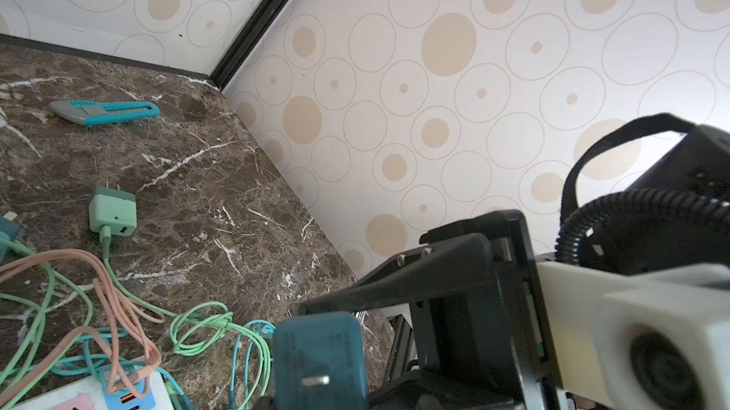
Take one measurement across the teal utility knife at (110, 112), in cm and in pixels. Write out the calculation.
Actual size ≈ 14.4 cm
Opposite edges: (54, 112), (159, 112)
Apparent size = 159 - 54 = 105 px
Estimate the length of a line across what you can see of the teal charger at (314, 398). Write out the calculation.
Actual size ≈ 2.6 cm
Opposite edges: (274, 402), (367, 393)
Apparent size = √((367 - 274)² + (402 - 393)²) = 93 px
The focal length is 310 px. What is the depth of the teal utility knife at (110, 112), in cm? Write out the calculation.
Depth = focal length × actual size / apparent size = 310 × 14.4 / 105 = 42.5 cm
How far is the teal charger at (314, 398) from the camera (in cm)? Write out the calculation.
Depth = focal length × actual size / apparent size = 310 × 2.6 / 93 = 8.7 cm
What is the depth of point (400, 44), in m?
0.652
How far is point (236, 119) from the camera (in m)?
0.711
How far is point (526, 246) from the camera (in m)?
0.140
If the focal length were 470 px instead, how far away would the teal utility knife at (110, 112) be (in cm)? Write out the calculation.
Depth = focal length × actual size / apparent size = 470 × 14.4 / 105 = 64.5 cm
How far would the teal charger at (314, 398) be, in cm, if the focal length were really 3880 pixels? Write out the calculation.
Depth = focal length × actual size / apparent size = 3880 × 2.6 / 93 = 108.5 cm
